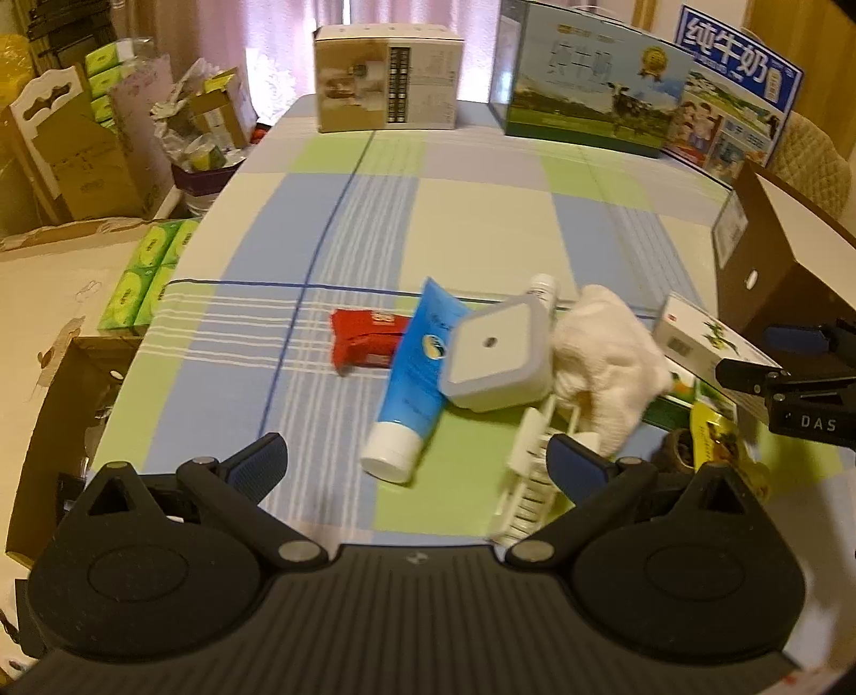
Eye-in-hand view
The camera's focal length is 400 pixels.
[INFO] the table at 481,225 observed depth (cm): 35.7
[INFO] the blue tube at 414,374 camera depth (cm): 23.1
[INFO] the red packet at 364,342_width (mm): 42
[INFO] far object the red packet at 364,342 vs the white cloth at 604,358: red packet
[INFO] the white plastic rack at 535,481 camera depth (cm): 17.6
